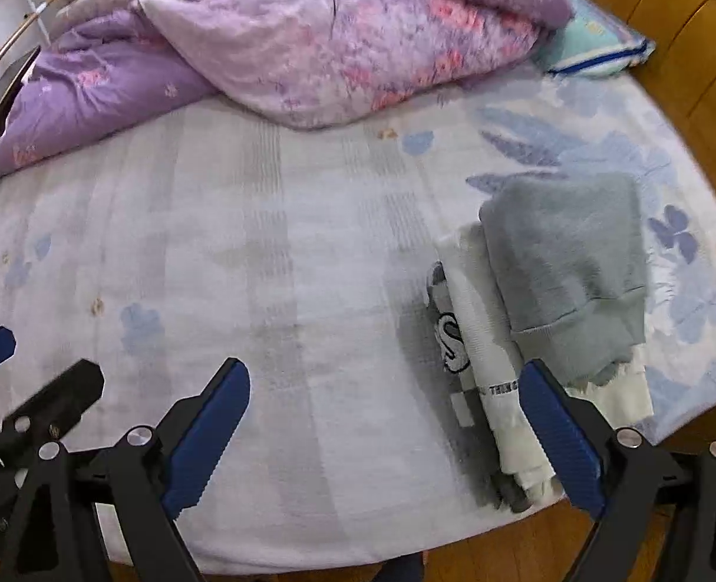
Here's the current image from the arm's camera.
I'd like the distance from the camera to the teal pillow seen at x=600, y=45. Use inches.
26.3 inches
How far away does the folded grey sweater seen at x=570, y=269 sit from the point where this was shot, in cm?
31.5 centimetres
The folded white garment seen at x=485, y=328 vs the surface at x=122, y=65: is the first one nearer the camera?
yes
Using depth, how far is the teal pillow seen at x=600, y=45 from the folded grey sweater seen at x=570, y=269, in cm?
88.2 centimetres
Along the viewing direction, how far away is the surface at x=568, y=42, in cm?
69.0 centimetres
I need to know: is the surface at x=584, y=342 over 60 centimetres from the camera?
no
